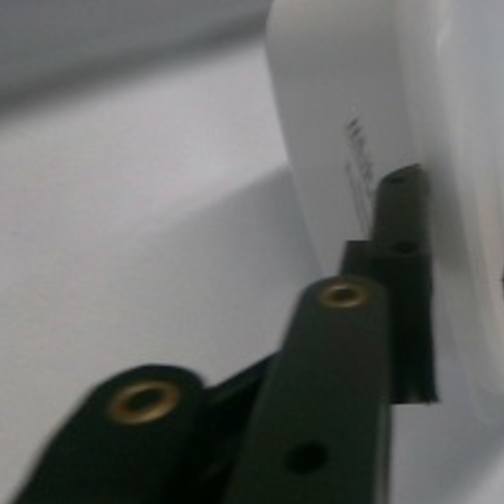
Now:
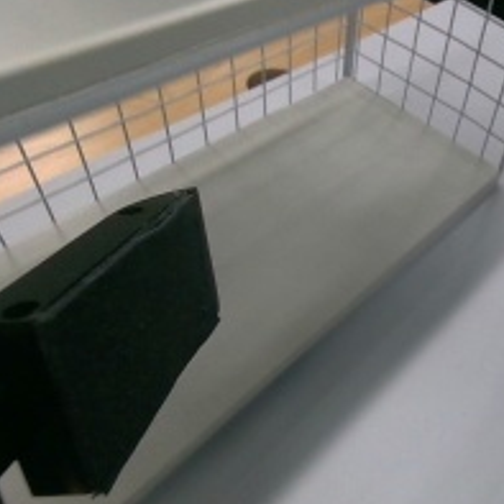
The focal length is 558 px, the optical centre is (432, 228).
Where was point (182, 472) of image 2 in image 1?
out of view
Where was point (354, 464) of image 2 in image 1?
[153, 118]
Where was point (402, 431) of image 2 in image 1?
[241, 106]
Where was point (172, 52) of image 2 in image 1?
moved
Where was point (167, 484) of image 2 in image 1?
out of view
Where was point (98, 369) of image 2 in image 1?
on the gripper
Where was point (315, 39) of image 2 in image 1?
out of view
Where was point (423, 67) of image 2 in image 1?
out of view
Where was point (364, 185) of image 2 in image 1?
out of view
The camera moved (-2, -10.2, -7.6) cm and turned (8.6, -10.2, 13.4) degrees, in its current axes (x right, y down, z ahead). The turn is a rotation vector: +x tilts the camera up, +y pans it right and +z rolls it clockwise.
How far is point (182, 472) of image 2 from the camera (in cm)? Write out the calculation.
Match in image 1: out of view, so can't triangulate
Estimated depth ≈ 24.6 cm
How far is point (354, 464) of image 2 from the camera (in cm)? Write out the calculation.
Match in image 1: (153, 118)
Lens distortion: small
With the camera's turn undone = (153, 118) rotated by (-8.6, 10.2, -13.4) degrees = (263, 258)
Shift in y = 258 - 464 = -206 px
Pixels from centre = 258 - 228 = 30 px
Depth = (focal length * move down - pixels from centre * move ahead) / shift = (558 * (-10.2) - 30 * (-7.6)) / (-206) = (-5691.6 - (-228)) / (-206) = -5463.6 / (-206) = 26.5 cm
